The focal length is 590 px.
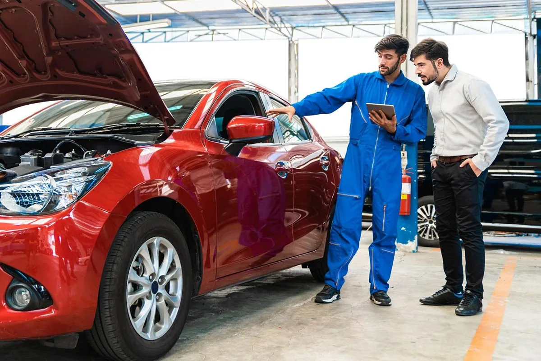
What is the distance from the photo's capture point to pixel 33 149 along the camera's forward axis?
307 centimetres

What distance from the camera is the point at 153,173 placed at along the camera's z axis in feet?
8.58

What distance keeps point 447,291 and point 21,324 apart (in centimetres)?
285

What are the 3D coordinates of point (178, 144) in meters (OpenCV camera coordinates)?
(-0.45, -0.18, 2.91)

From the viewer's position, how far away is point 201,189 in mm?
2914

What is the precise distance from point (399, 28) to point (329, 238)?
3488 mm

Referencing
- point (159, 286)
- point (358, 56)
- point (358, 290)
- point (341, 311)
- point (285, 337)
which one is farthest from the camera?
point (358, 56)

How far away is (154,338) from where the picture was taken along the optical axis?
2.65 m

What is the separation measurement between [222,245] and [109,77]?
1.01 metres

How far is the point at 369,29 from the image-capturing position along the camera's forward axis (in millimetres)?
17281

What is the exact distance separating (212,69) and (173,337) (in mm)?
16166

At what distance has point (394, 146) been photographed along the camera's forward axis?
403 cm

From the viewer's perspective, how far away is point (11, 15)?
8.52ft

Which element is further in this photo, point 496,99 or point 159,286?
point 496,99

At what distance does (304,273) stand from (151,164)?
2893 mm

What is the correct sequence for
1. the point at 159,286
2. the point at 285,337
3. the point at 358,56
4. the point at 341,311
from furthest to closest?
the point at 358,56 > the point at 341,311 > the point at 285,337 > the point at 159,286

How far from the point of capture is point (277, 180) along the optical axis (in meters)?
3.63

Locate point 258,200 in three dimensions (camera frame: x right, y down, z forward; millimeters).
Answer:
(-68, 115, 3396)

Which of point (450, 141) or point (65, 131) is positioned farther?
point (450, 141)

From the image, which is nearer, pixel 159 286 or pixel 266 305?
pixel 159 286

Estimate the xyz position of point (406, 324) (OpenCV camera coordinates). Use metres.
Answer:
(0.81, 0.86, 3.53)

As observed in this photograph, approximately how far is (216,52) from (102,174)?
16651mm

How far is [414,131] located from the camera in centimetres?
401
